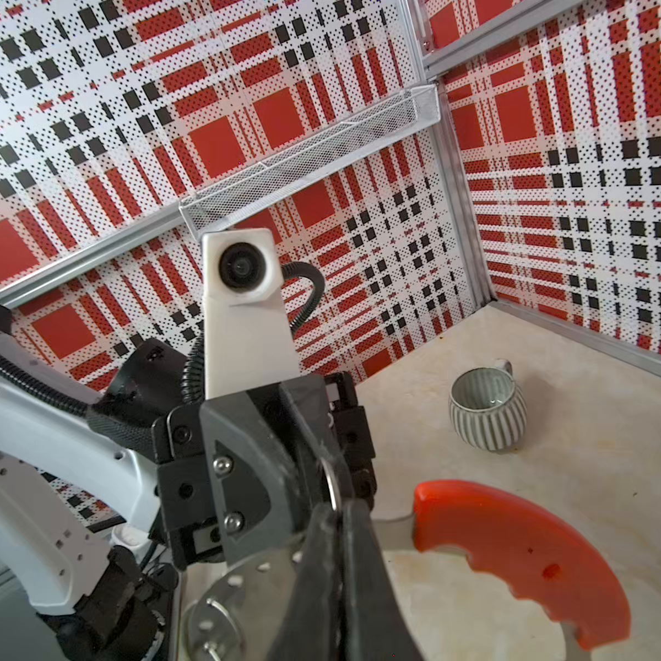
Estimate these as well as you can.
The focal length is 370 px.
Quick check: width of the striped grey cup @ (489,411)? Tell me briefly.
The striped grey cup @ (489,411): about 9 centimeters.
Say the depth of the striped grey cup @ (489,411). Tell me briefly.
Close to 47 centimeters.
